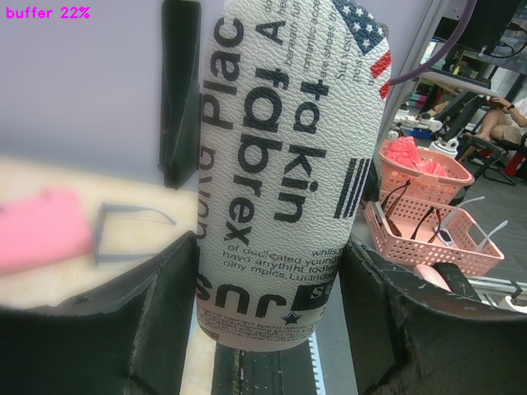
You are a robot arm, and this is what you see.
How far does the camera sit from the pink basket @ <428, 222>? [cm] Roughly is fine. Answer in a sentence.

It's 91 centimeters away.

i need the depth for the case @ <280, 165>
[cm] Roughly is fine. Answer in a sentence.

The camera is 10 centimeters from the case @ <280, 165>.

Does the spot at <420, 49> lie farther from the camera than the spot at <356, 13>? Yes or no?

yes

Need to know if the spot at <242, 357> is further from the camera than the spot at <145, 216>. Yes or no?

no

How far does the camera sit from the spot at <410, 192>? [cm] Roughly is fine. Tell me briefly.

87 centimeters or so.

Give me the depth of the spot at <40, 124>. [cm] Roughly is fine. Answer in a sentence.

The camera is 79 centimeters from the spot at <40, 124>.

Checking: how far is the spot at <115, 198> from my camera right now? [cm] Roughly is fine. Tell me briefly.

Close to 73 centimeters.

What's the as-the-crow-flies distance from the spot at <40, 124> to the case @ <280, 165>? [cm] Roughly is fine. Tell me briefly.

About 91 centimeters, straight-line.

